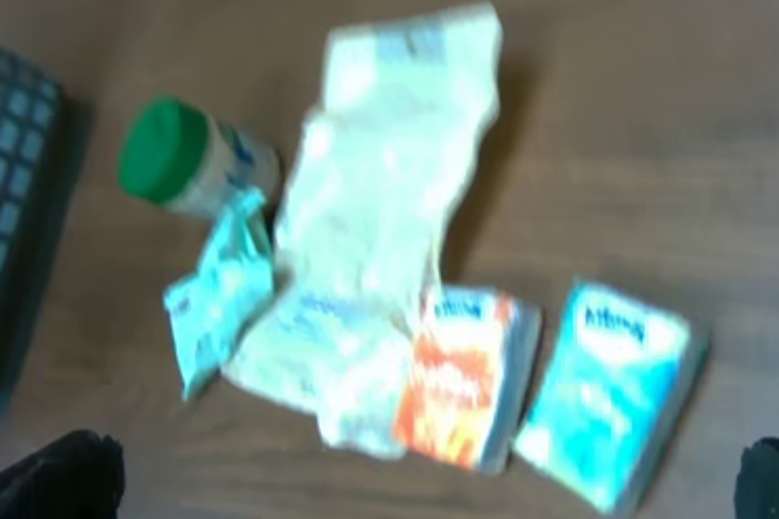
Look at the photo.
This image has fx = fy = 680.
1. If the photo were rotated 180 degrees, which side of the orange Kleenex tissue pack at pixel column 458, row 412 would the green lid be on, right or left?
Right.
2. To wedge a folded napkin into the gap between the green lid and the orange Kleenex tissue pack at pixel column 458, row 412, which side of the green lid should it go against, from the camera's view: left or right?
Right.
3. Moving at the same steady speed straight from the camera, which could the gripper reach first, the green lid or the teal pack at pixel column 595, row 433?
The teal pack.
4. Turn the image upside down: which of the teal pack at pixel column 595, row 433 or the green lid would now appear lower?
The green lid.
5. If the robot shifts sideways to the camera's right, does it go toward or away from the teal pack at pixel column 595, row 433?
Toward.
